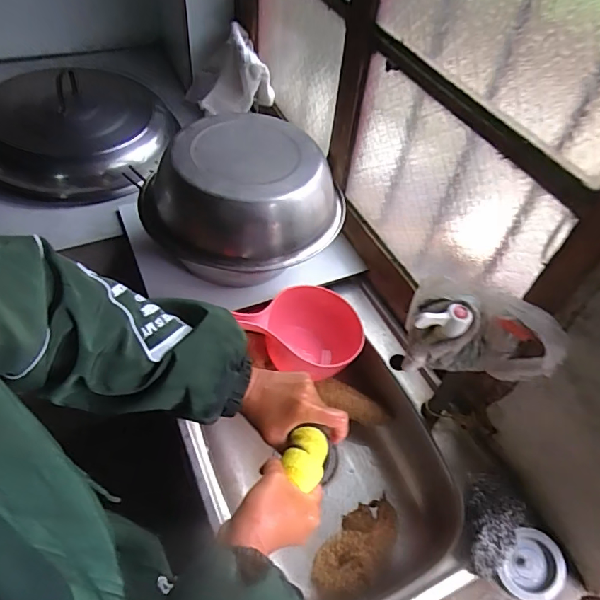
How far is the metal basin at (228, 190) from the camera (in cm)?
77.7
